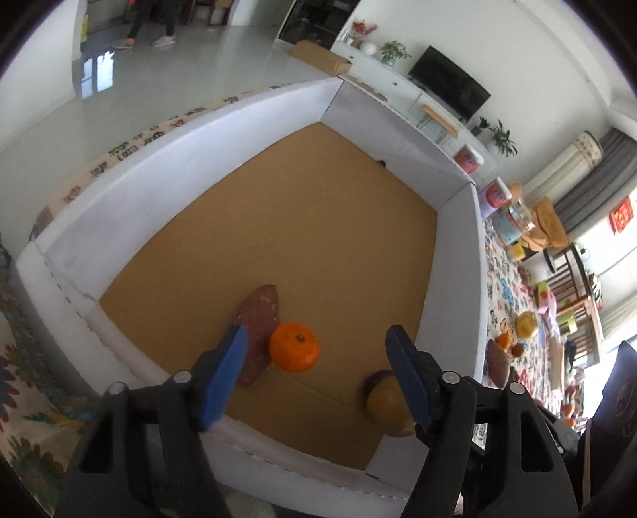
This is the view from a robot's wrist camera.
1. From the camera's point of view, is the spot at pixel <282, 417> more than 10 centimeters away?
Yes
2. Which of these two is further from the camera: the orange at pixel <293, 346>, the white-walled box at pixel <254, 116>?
The white-walled box is the more distant one.
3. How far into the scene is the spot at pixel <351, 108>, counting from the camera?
I'd estimate 36.6 centimeters.
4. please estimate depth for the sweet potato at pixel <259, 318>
18.0 centimeters, roughly.
